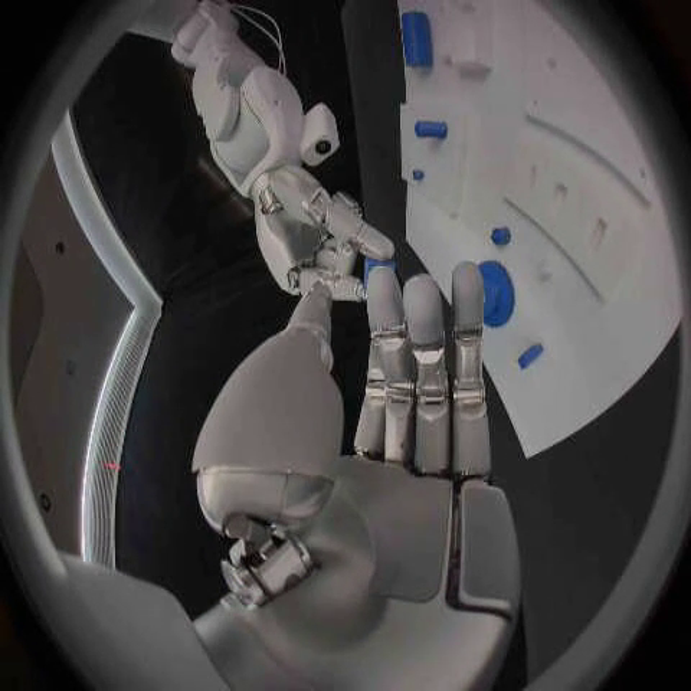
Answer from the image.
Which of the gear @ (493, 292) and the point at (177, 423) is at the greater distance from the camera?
The point at (177, 423)
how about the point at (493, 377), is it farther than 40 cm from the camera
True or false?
False
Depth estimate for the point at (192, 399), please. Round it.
78 cm
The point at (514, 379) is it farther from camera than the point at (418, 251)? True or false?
False
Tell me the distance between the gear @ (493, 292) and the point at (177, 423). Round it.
118 cm
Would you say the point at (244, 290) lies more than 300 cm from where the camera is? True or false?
False
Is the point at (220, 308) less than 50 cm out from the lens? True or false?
False
